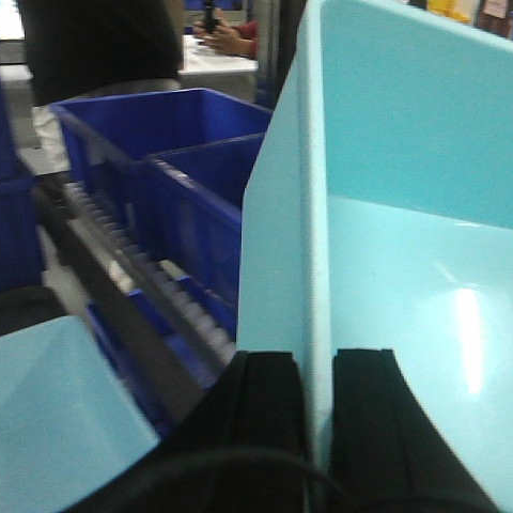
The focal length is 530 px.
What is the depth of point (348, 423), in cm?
8.5
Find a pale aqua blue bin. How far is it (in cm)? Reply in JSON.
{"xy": [451, 202], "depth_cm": 26.6}
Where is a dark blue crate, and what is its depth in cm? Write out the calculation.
Pixel: (10, 262)
Edge pixels: (9, 179), (9, 289)
Size in the image = 289 - 179 = 110 px
Physical size ≈ 15.1 cm
Depth = focal length * physical size / size in the image = 530 * 15.1 / 110 = 72.8 cm
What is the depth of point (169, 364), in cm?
66.6
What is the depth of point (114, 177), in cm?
87.4
